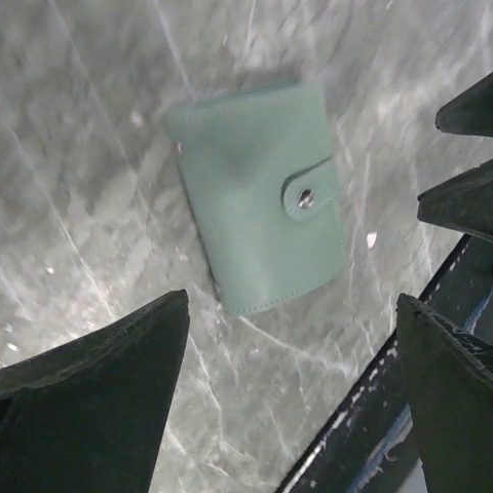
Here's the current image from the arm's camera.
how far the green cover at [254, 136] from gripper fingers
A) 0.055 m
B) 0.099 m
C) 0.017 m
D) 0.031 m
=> B
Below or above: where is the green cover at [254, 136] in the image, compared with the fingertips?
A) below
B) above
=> B
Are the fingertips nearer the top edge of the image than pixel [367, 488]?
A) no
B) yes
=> B
